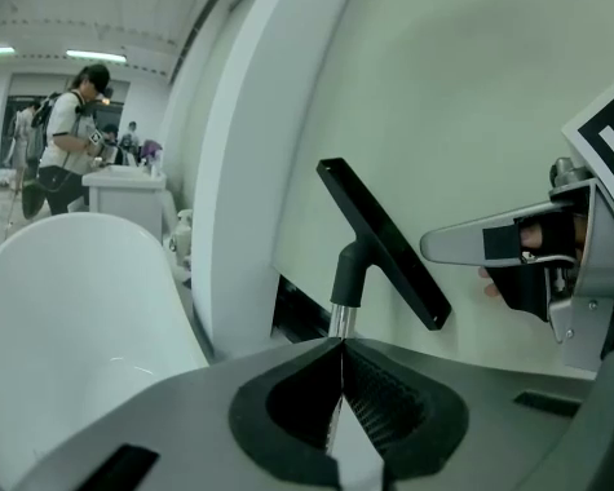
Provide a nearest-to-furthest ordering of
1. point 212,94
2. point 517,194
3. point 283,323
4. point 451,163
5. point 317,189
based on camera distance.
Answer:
point 517,194
point 451,163
point 317,189
point 283,323
point 212,94

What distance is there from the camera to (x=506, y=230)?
0.08 meters

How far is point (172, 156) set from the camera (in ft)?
5.30

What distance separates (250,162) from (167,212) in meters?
1.06

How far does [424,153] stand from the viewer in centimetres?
23.5

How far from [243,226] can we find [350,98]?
1.175ft

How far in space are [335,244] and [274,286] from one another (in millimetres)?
283

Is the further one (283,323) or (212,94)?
(212,94)

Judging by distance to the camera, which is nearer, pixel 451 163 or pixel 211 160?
pixel 451 163

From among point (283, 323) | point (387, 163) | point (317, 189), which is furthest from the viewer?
point (283, 323)

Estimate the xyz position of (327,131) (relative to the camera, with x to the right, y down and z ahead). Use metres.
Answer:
(0.037, -0.238, 0.370)

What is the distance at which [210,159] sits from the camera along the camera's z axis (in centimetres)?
42.3

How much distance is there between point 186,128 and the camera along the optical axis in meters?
1.50

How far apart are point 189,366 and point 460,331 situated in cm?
58.4

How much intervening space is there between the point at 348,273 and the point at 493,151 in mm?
248

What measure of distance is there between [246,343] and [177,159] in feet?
6.09

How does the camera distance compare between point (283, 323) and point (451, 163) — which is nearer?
point (451, 163)

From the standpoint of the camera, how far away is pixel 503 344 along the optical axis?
160 mm

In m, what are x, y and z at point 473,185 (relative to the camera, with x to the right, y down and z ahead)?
(0.212, -0.080, 0.190)

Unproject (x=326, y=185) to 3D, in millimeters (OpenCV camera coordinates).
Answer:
(25, -80, 252)

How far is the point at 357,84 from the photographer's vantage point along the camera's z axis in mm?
311

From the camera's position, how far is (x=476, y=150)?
0.599ft

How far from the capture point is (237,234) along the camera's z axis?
450 millimetres
